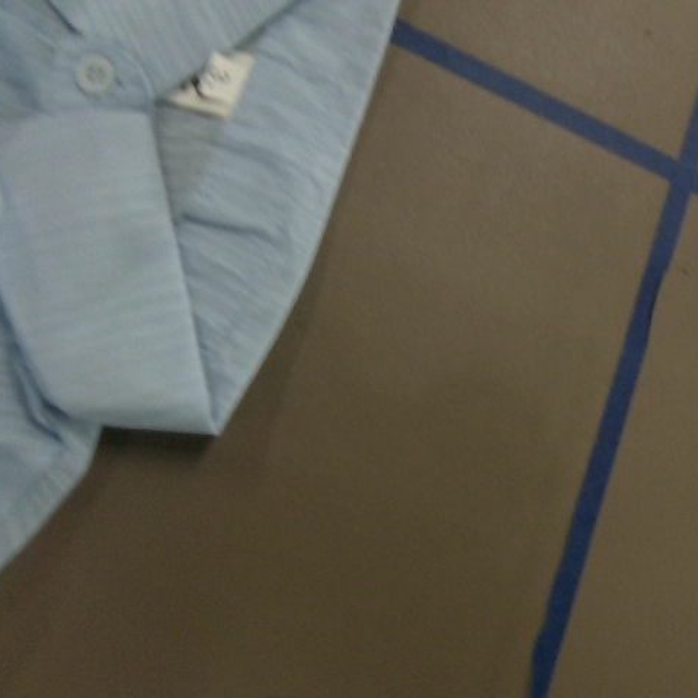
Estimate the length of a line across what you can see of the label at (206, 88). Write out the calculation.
Actual span: about 2.1 cm
Edge pixels: (198, 111), (221, 54)
Apparent span = sqrt((221 - 198)^2 + (111 - 54)^2) = 61 px
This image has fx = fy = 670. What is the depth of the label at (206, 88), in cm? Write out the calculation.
Depth = focal length * actual span / apparent span = 670 * 2.1 / 61 = 23.1 cm
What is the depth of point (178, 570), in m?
0.205
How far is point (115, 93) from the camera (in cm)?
21.7
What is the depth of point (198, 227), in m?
0.218
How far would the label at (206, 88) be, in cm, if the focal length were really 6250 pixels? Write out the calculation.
Depth = focal length * actual span / apparent span = 6250 * 2.1 / 61 = 215.2 cm
